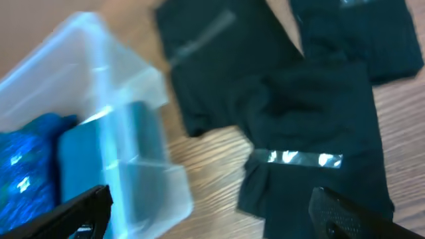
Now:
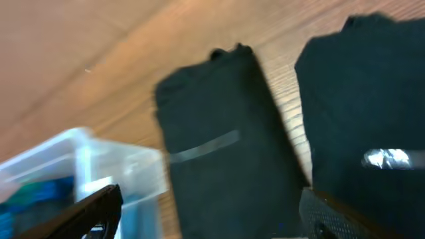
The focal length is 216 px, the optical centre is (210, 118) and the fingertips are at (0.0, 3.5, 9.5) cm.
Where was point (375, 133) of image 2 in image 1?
out of view
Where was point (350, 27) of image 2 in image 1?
out of view
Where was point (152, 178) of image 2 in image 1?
[154, 94]
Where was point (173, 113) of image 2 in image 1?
[171, 7]
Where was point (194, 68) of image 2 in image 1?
out of view
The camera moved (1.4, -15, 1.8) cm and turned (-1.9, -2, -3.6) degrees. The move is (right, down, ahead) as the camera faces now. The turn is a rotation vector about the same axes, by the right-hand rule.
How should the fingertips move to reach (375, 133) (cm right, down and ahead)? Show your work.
Match in image 1: out of view, so can't triangulate
Depth ≈ 18.4 cm
Right of the camera ≈ 14.2 cm
Down from the camera ≈ 1.2 cm
Offset = (right, down, depth) − fingertips = (14.2, 1.2, 18.4) − (0.0, 3.5, 9.5) = (14.2, -2.3, 8.9) cm
Between the fingers? no
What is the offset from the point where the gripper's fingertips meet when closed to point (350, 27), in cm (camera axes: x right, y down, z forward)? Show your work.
Match in image 1: out of view, so can't triangulate
Depth ≈ 20.7 cm
Right of the camera ≈ 13.6 cm
Down from the camera ≈ -8.8 cm
Offset = (right, down, depth) − fingertips = (13.6, -8.8, 20.7) − (0.0, 3.5, 9.5) = (13.6, -12.3, 11.2) cm
Between the fingers? no
